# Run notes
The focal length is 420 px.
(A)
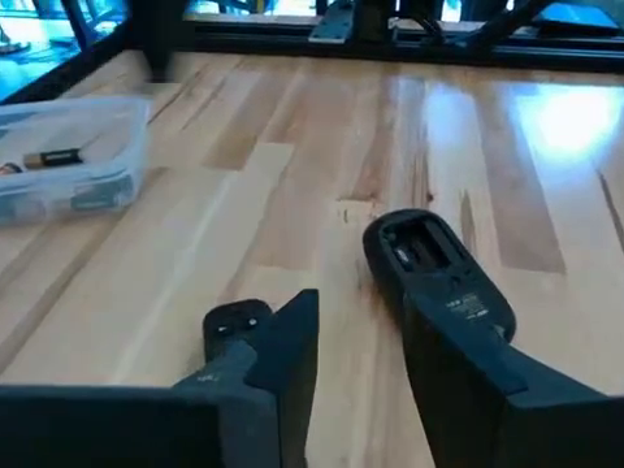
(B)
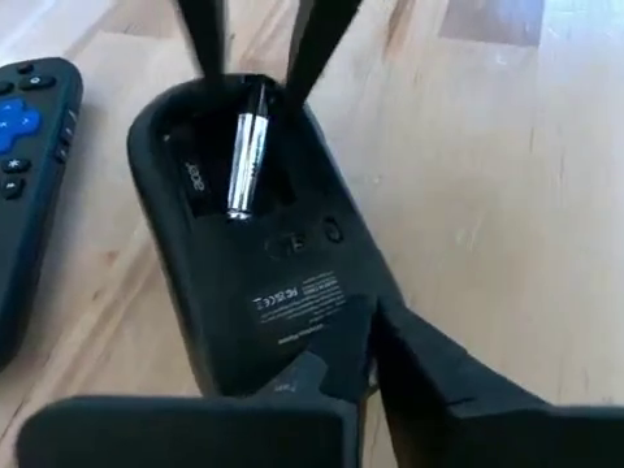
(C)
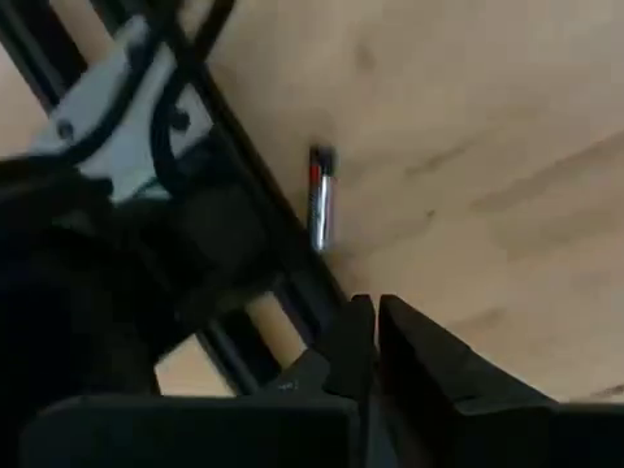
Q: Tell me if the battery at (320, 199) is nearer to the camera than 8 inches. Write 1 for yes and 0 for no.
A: 1
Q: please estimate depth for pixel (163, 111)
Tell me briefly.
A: 6.5 inches from the camera.
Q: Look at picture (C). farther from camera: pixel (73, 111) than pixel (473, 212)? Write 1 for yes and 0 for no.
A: 1
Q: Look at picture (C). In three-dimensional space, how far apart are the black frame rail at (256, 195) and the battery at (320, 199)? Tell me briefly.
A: My estimate is 1.0 inches.
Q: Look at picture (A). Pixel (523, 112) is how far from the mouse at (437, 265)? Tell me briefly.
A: About 11.3 inches, straight-line.
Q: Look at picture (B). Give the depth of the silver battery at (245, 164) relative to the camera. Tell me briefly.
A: Maybe 4.7 inches.
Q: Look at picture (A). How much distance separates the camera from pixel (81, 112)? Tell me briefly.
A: It's about 16.7 inches away.
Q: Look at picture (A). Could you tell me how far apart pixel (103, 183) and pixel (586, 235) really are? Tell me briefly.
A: 14.9 inches
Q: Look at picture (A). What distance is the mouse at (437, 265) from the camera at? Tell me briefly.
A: Maybe 10.3 inches.
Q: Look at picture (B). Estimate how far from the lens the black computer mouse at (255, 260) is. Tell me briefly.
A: Maybe 4.4 inches.
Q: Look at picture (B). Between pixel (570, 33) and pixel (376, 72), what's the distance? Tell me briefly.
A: Somewhere around 3.7 inches.
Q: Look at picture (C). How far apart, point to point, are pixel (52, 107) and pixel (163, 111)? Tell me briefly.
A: It comes to 2.3 inches.
